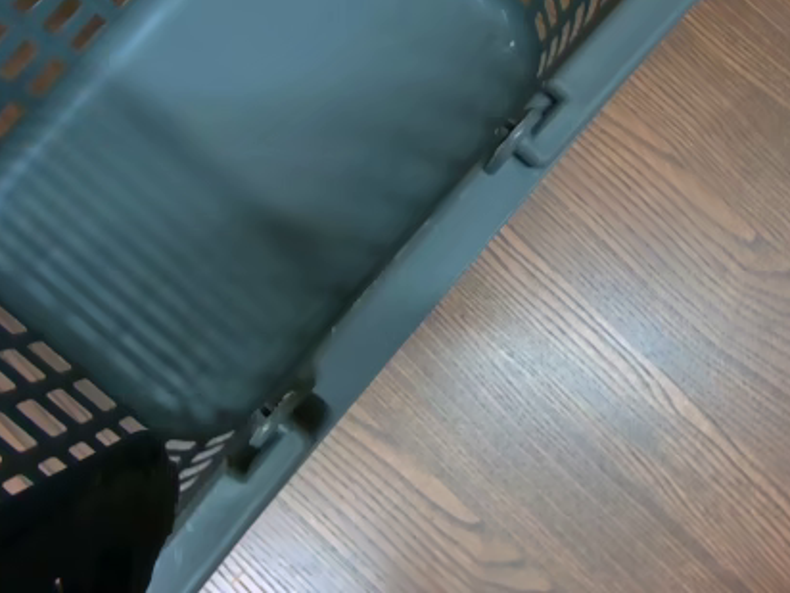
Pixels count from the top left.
To be in line with the basket at pixel x=229, y=106, the fingertips should slide 176 millimeters left.
For the fingertips to be even with the basket at pixel x=229, y=106, the arm must advance 360 millimeters.
